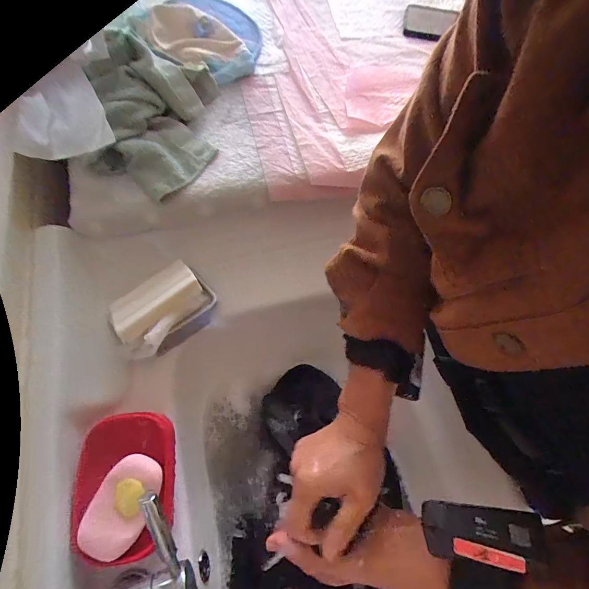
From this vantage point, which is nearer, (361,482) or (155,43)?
(361,482)

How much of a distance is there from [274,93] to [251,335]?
0.360 metres

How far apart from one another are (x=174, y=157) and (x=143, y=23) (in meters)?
0.221

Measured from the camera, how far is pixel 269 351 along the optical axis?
47.6 cm

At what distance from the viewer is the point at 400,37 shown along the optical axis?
55.6 centimetres

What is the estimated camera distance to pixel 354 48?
545 mm

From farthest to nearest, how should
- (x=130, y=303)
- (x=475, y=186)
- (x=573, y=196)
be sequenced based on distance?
(x=130, y=303) > (x=475, y=186) > (x=573, y=196)

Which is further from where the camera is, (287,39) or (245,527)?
(287,39)

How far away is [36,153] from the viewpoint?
0.314m

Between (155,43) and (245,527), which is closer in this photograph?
(245,527)

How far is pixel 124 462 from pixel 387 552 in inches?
9.81

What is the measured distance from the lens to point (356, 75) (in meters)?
0.519

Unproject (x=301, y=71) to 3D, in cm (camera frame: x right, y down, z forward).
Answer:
(1.0, -34.4, 52.7)

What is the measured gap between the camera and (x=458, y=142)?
159 millimetres

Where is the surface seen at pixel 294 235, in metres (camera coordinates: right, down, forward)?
(0.000, -0.083, 0.478)

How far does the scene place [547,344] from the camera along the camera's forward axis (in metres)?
0.165

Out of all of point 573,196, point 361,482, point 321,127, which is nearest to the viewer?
point 573,196

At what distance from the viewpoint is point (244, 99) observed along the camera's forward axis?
0.506 meters

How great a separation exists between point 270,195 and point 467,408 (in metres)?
0.421

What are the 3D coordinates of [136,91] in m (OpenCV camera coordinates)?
(-0.196, -0.251, 0.422)

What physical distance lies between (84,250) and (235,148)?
23.6 cm

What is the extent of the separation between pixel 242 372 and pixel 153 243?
0.678 ft

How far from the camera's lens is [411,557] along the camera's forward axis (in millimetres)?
248
